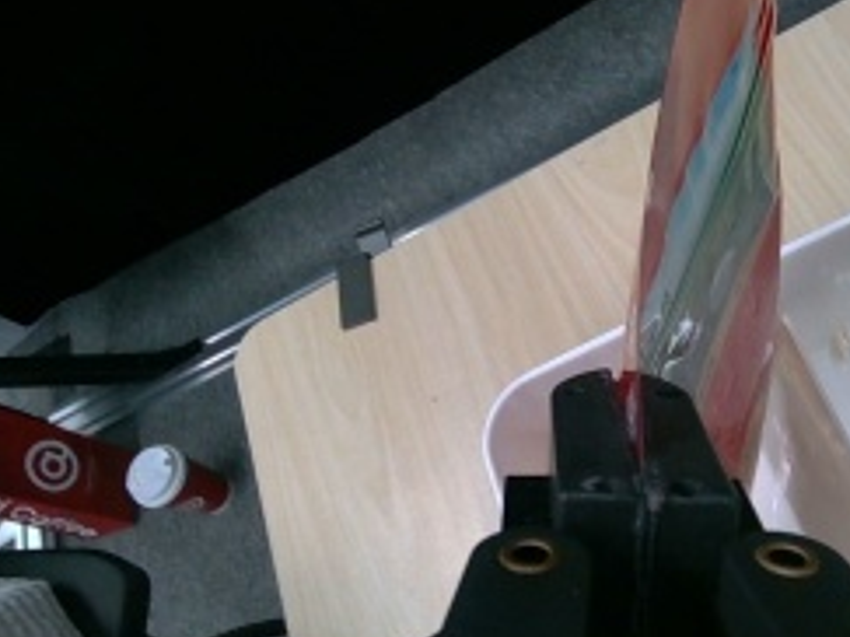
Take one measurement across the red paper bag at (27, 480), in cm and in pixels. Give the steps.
Real size ≈ 14.8 cm
Edge pixels: (19, 519), (41, 420)
Size in the image = √((41 − 19)² + (519 − 420)²) = 101 px
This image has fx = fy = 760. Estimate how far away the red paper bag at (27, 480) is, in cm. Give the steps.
Distance from the camera = focal length × real size ÷ size in the image = 760 × 14.8 ÷ 101 = 111.4 cm
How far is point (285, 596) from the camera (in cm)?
38.2
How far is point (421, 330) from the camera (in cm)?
41.0
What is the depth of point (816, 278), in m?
0.28
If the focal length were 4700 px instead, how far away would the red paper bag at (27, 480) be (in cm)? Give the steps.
Distance from the camera = focal length × real size ÷ size in the image = 4700 × 14.8 ÷ 101 = 688.7 cm
